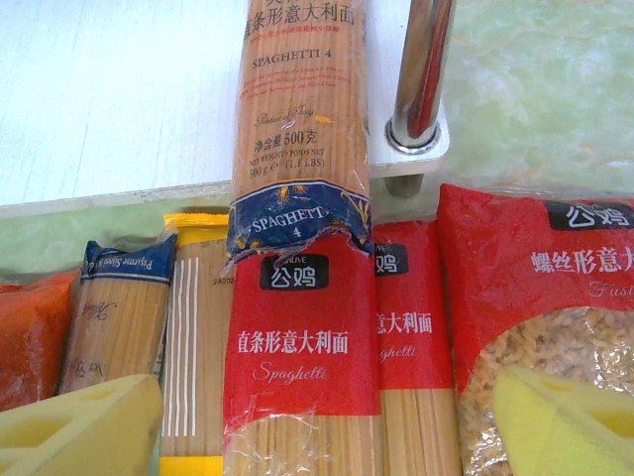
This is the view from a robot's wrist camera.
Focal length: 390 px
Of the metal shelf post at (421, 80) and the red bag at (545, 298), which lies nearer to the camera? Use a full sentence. Of the two, the metal shelf post at (421, 80) and the red bag at (545, 298), the one nearest the camera is the metal shelf post.
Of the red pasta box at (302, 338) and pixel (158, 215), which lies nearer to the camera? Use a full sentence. Of the two, the red pasta box at (302, 338) and pixel (158, 215), the one nearest the camera is the red pasta box at (302, 338).
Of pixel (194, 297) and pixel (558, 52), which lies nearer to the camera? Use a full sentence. Of the two, pixel (194, 297) and pixel (558, 52), the one nearest the camera is pixel (194, 297).
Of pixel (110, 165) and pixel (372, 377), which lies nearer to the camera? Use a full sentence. Of the two, pixel (110, 165) and pixel (372, 377), the one nearest the camera is pixel (372, 377).
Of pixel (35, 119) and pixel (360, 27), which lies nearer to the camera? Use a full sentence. Of the two, pixel (35, 119) and pixel (360, 27), the one nearest the camera is pixel (360, 27).
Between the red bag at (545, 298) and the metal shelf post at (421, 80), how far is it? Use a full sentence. The vector from the metal shelf post at (421, 80) to the red bag at (545, 298) has a length of 13.2 cm.
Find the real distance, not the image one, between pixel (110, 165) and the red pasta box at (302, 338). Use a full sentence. Pixel (110, 165) and the red pasta box at (302, 338) sit about 16.7 cm from each other.
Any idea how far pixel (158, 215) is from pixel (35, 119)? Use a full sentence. The distance from pixel (158, 215) to pixel (35, 119) is 10.5 cm.
